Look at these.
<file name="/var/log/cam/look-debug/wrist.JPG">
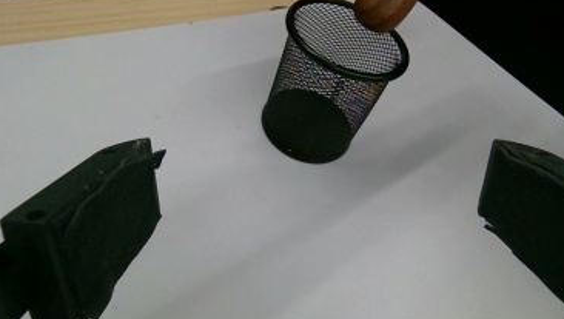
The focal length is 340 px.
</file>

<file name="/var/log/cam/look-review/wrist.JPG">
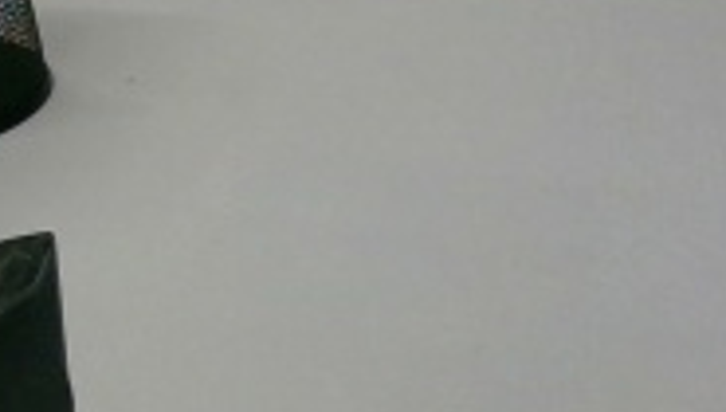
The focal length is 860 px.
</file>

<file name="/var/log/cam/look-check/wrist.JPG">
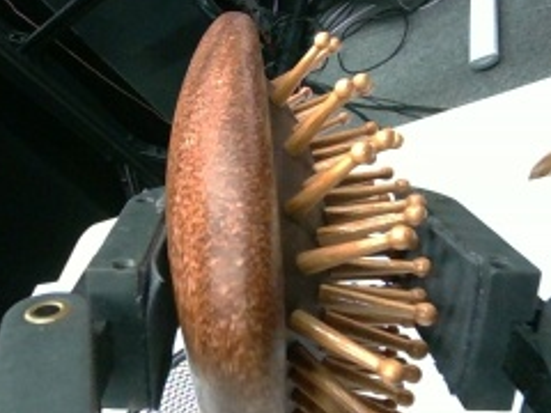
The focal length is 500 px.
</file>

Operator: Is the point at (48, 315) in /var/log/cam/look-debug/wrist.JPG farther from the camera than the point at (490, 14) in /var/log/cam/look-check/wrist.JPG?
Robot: No
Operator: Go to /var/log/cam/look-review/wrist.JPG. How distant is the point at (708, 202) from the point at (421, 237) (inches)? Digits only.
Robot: 3.9
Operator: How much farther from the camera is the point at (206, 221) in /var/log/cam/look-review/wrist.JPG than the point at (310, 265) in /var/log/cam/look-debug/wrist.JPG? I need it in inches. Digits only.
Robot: 2.0
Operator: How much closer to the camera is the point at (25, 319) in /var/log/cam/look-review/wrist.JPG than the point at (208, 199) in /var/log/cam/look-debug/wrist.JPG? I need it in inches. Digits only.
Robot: 6.2
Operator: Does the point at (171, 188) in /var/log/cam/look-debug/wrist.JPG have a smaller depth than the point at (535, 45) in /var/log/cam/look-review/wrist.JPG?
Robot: Yes
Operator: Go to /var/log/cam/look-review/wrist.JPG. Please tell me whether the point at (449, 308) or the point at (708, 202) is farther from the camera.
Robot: point at (708, 202)
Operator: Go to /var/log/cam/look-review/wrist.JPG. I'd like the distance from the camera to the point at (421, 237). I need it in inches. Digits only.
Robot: 10.7
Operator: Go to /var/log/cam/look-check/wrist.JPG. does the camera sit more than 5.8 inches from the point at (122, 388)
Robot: No
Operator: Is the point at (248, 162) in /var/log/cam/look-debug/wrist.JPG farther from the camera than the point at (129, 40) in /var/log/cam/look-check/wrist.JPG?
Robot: No
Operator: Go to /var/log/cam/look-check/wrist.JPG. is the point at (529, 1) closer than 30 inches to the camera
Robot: No
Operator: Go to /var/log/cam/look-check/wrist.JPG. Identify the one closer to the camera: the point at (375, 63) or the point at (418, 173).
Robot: point at (418, 173)
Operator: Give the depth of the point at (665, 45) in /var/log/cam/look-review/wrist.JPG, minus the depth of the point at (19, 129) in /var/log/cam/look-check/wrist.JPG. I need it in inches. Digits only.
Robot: -39.5
